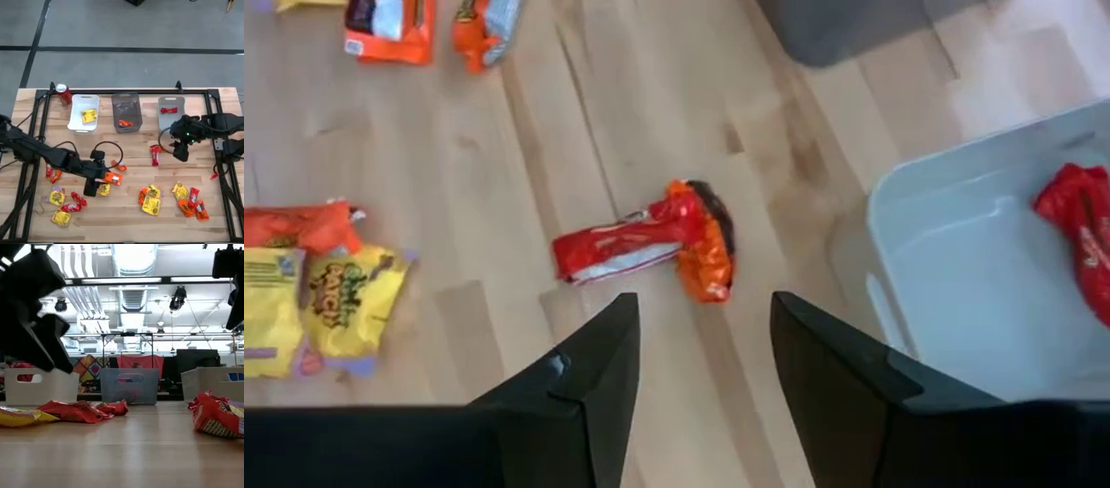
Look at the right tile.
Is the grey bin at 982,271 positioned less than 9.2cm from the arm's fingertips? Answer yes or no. No
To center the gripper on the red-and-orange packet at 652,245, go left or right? Left
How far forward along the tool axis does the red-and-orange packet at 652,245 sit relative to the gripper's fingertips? 12.6cm
